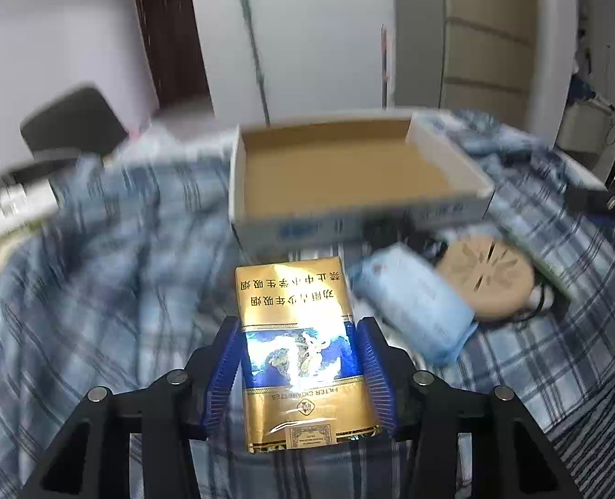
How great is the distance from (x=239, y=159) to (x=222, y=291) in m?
0.153

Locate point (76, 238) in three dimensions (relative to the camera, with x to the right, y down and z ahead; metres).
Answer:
(-0.231, -0.012, 0.215)

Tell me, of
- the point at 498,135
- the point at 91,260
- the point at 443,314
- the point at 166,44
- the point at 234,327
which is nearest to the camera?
the point at 234,327

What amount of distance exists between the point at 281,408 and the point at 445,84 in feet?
3.852

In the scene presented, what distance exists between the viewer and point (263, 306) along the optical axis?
0.122 m

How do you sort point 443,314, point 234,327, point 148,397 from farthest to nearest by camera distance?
point 443,314
point 234,327
point 148,397

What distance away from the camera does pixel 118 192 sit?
247 millimetres

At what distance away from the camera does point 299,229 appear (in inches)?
9.11

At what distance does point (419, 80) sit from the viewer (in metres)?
1.039

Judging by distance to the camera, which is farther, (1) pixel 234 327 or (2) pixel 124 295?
(2) pixel 124 295

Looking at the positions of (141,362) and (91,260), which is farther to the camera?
(91,260)

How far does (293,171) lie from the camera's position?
32.0cm

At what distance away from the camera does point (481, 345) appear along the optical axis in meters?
0.162

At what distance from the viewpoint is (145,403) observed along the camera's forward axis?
61 millimetres

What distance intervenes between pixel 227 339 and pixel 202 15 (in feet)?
4.724

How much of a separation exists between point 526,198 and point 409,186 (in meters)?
0.165

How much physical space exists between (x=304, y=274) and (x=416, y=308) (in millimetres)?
68

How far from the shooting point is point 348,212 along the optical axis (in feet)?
0.742

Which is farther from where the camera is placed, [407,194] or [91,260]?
[407,194]

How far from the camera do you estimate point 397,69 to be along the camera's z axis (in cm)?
120.3

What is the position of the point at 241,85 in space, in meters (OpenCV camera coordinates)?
(-0.317, -0.801, 1.188)

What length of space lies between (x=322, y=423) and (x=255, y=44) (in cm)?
143.3

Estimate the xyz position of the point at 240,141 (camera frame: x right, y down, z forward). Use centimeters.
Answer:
(-8.0, -13.2, 32.0)
